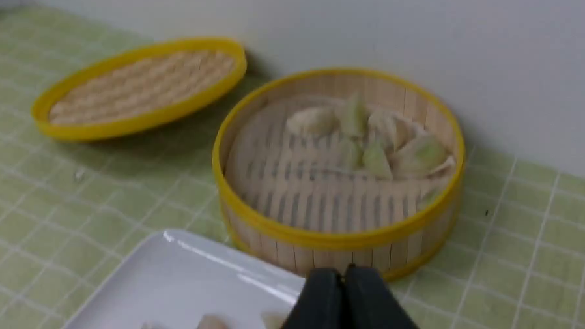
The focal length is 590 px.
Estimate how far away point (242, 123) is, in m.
0.658
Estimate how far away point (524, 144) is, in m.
0.669
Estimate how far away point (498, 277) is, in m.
0.562
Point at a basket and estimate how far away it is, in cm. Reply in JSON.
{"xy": [143, 88], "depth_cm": 78.9}
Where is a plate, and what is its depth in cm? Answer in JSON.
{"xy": [184, 279], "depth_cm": 56.4}
